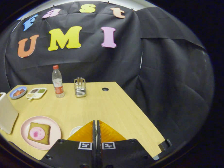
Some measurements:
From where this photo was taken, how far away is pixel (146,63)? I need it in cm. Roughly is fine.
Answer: about 84 cm
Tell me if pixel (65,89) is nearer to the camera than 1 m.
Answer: yes
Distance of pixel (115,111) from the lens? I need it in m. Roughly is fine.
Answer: about 0.39 m
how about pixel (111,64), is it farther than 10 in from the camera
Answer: yes
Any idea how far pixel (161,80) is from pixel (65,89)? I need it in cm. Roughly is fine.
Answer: about 90 cm
